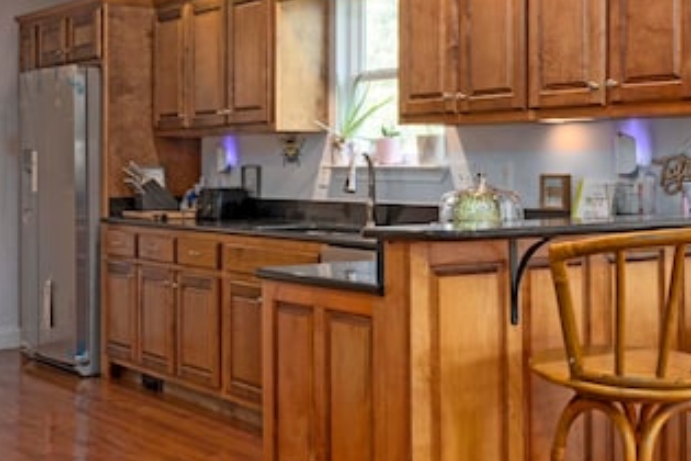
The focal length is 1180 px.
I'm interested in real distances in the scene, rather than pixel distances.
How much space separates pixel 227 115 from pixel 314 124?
0.52 m

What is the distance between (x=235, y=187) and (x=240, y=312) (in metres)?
1.49

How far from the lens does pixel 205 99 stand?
643cm

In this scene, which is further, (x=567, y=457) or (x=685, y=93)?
(x=685, y=93)

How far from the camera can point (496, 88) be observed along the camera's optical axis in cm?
433

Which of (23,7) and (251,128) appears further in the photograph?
(23,7)

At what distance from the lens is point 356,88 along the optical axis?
234 inches

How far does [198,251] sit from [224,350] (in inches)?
20.9

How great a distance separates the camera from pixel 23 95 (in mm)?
7460

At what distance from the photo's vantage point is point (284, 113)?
5.89 meters

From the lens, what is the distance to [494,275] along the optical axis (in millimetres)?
2863

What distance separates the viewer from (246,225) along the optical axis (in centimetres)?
590

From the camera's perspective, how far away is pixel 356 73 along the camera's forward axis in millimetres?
5931

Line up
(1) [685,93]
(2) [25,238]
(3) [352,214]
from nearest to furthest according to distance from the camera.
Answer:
(1) [685,93] < (3) [352,214] < (2) [25,238]

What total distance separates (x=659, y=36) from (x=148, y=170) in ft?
12.7

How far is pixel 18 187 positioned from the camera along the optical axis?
7769 mm

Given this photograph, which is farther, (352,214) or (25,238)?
(25,238)

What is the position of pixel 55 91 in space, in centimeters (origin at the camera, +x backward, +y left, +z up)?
(-696, 167, 81)

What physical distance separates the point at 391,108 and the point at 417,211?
0.56m

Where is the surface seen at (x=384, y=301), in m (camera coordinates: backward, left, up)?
(-2.79, -0.09, -0.17)

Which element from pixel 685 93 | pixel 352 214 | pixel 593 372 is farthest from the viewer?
pixel 352 214

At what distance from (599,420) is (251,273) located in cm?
262

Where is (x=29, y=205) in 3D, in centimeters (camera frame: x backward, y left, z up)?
(-737, 192, 16)
